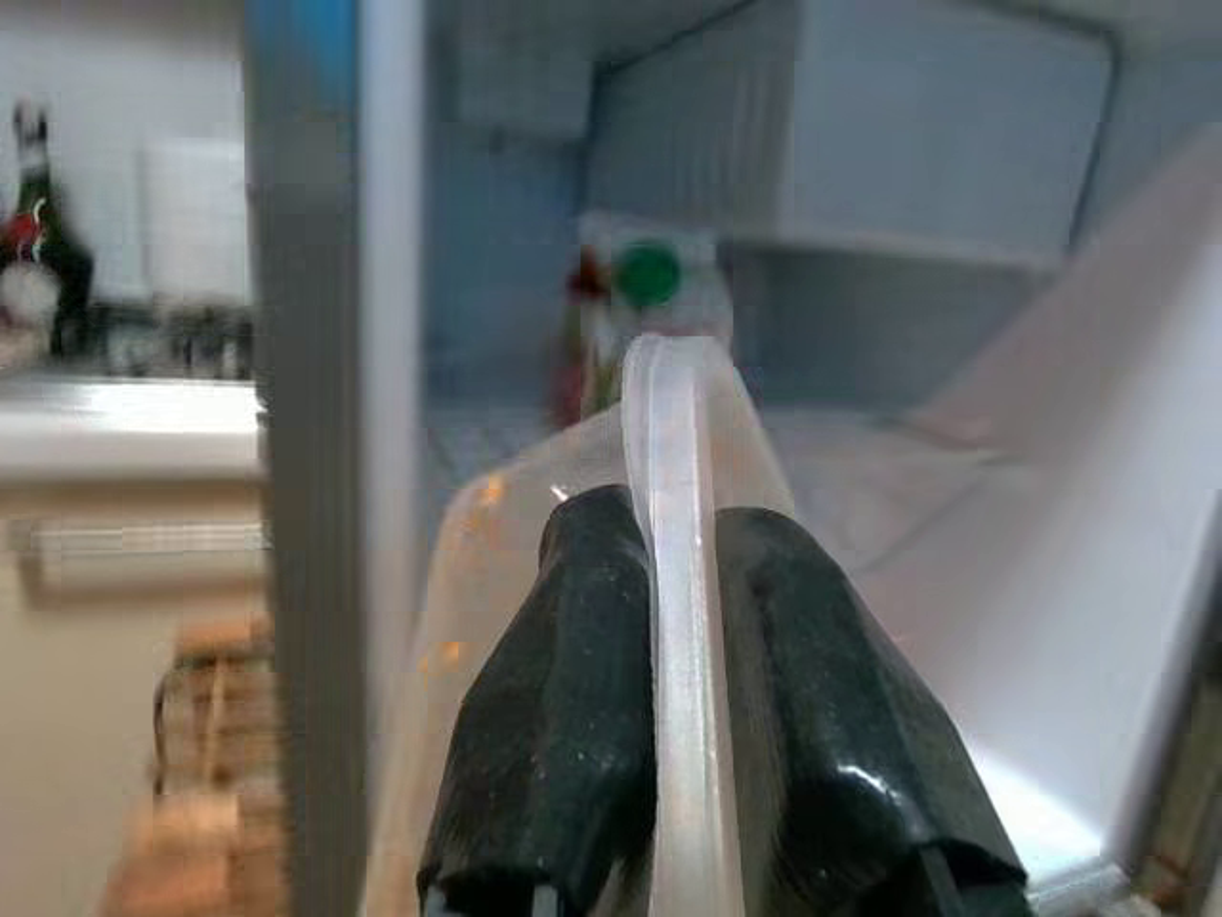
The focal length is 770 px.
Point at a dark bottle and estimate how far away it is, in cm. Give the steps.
Pixel: (44, 262)
Endpoints: (46, 121), (46, 325)
Apparent size = 325 - 121 = 204 px
True size ≈ 21.8 cm
Depth = focal length * true size / apparent size = 770 * 21.8 / 204 = 82.3 cm
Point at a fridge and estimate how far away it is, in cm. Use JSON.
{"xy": [957, 199], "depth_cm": 35.4}
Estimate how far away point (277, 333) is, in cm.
17.8
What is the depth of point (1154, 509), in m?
0.362
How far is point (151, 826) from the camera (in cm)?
40.2
